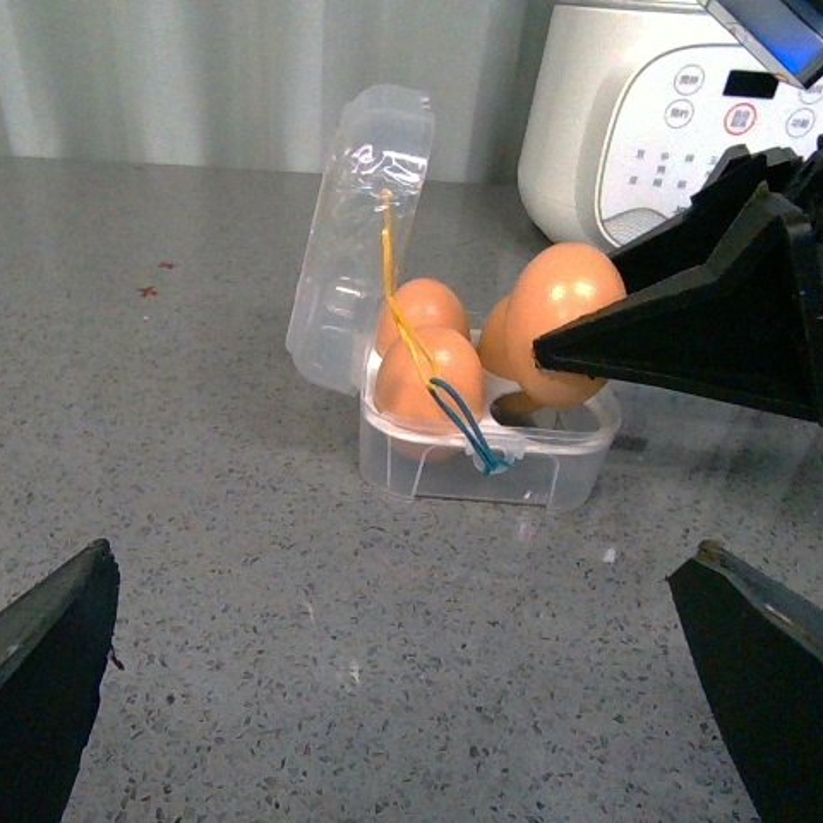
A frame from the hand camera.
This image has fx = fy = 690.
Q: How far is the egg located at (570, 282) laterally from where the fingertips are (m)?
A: right 0.071 m
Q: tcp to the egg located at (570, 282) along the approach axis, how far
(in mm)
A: 146 mm
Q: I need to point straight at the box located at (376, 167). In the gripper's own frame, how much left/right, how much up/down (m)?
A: right 0.003 m, then up 0.034 m
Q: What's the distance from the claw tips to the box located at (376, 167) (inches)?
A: 5.4 in
